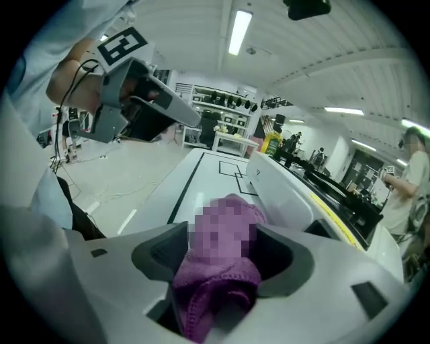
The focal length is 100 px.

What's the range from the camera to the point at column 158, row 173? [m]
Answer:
1.68 m, roughly.
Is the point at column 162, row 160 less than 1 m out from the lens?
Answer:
no
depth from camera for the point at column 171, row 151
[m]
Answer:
That's 2.67 m.
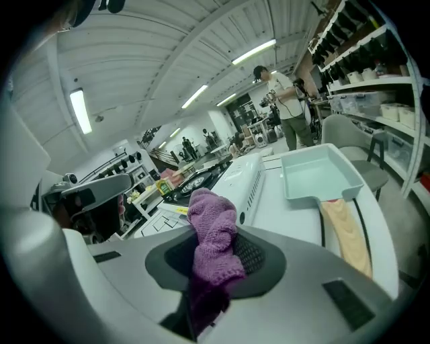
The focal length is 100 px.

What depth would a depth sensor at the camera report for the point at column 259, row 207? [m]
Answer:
It's 0.25 m away.
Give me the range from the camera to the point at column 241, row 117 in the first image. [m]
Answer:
About 3.04 m.
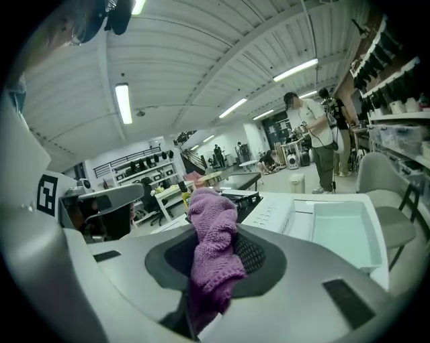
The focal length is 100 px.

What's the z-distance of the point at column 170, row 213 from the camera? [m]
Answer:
Around 2.66 m.
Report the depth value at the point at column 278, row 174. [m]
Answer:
Depth: 2.85 m.
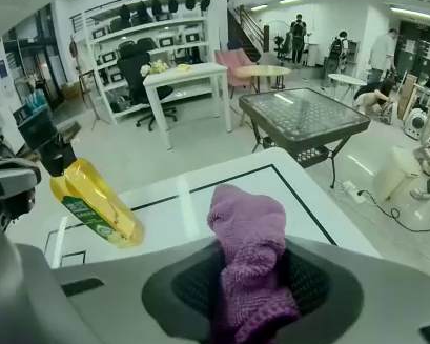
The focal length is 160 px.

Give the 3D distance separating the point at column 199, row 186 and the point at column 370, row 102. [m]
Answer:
I'd say 3.06 m.
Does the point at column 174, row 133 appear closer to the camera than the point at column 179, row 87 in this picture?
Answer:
yes
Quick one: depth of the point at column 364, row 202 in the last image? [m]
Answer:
Estimated at 0.92 m.
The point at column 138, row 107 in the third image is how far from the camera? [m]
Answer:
The point at column 138, row 107 in the third image sits about 1.89 m away.
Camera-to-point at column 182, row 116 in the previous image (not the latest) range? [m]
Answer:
I'd estimate 3.06 m.
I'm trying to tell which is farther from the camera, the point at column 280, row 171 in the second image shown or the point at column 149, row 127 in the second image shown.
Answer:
The point at column 149, row 127 in the second image shown, it's more distant.
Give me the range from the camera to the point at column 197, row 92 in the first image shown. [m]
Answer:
I'd say 2.72 m.
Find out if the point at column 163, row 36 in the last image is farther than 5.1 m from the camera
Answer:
no
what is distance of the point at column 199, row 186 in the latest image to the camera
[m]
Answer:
About 0.30 m from the camera.
